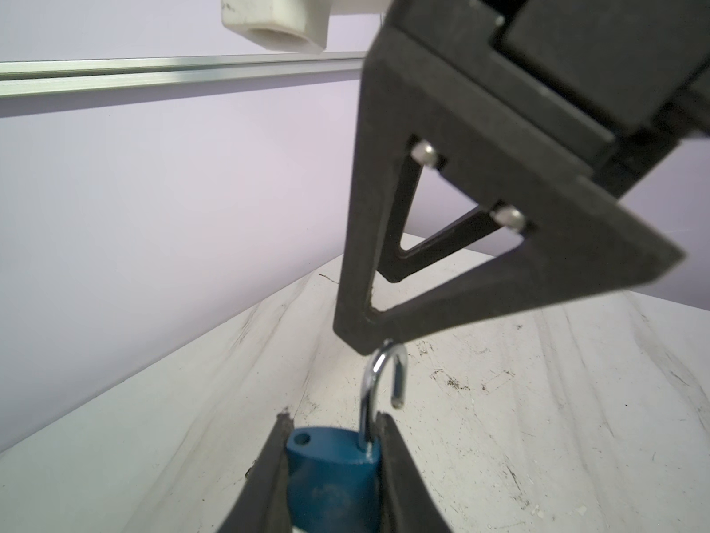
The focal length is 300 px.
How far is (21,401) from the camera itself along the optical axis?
384 millimetres

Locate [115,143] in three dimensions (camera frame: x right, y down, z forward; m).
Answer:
(-0.327, -0.156, 0.386)

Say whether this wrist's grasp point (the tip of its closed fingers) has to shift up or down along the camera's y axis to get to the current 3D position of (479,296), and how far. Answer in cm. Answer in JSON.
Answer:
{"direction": "up", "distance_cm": 4.3}

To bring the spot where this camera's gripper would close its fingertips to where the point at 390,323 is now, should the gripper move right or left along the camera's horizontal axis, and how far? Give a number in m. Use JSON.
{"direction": "right", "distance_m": 0.017}

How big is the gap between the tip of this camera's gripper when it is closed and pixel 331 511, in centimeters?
2.9

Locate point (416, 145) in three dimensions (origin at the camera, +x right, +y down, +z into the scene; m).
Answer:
(0.013, -0.024, 0.064)

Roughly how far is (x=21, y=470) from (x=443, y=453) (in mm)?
497

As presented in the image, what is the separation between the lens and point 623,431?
1.101ft

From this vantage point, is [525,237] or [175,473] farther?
[175,473]

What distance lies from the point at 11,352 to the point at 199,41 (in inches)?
18.46

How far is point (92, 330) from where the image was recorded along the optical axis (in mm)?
421

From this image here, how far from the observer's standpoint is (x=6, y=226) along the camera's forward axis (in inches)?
13.04

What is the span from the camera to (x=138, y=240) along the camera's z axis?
1.422 feet

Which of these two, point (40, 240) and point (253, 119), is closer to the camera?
point (40, 240)

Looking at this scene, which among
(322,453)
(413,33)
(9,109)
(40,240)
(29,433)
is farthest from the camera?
(29,433)

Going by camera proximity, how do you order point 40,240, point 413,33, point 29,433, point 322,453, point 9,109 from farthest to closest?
point 29,433
point 40,240
point 9,109
point 322,453
point 413,33

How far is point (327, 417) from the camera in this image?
37.1 cm

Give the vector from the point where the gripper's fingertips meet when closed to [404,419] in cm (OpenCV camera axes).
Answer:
(6.5, 12.0, 26.9)

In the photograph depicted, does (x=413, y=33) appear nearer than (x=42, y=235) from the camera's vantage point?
Yes

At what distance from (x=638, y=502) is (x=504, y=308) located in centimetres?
35.3

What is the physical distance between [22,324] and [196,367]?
0.22m

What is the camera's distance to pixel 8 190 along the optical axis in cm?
32.5

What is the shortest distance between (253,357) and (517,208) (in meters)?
0.47

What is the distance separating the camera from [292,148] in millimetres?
589

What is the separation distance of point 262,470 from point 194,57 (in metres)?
0.51

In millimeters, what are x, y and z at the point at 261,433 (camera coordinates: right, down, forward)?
(-114, 189, 359)

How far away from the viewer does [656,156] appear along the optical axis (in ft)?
0.24
